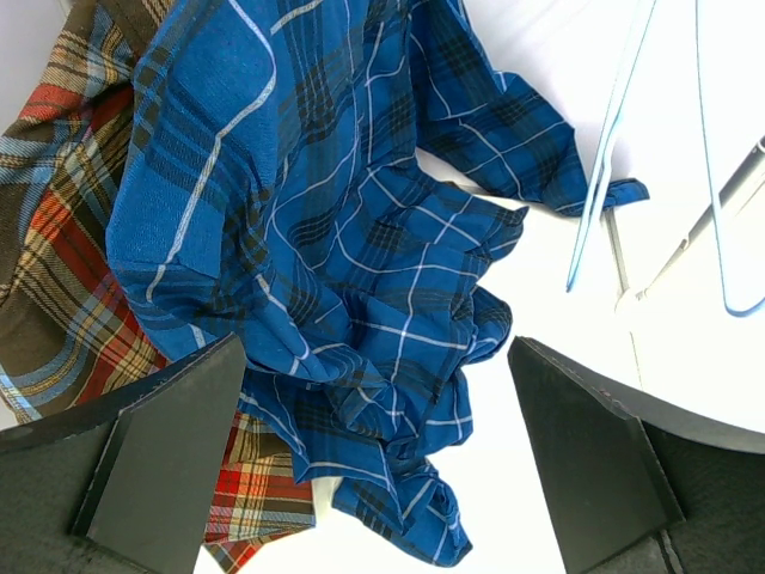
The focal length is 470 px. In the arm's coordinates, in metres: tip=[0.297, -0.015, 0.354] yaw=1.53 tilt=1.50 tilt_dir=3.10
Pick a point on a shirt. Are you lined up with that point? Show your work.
Shirt: at (280, 220)
Where the gripper would land if it went straight down: (373, 531)
Gap right in the image ≈ -0.079 m
Gap up in the image ≈ 0.188 m
Image right, in the arm's axes = (cos(yaw), sin(yaw)) = (cos(1.53), sin(1.53)) = (0.041, 0.999)
Image up, in the arm's axes = (-sin(yaw), cos(yaw)) = (-0.999, 0.041)
Move = gap right * image right + gap up * image up = -0.079 * (0.041, 0.999) + 0.188 * (-0.999, 0.041) = (-0.191, -0.071) m
New position = tip + move = (0.297, -0.015) + (-0.191, -0.071) = (0.106, -0.086) m
Length of the move = sqrt((-0.191)^2 + (-0.071)^2) = 0.204 m
Lined up (within 0.02 m)? 0.204 >= 0.02, so no
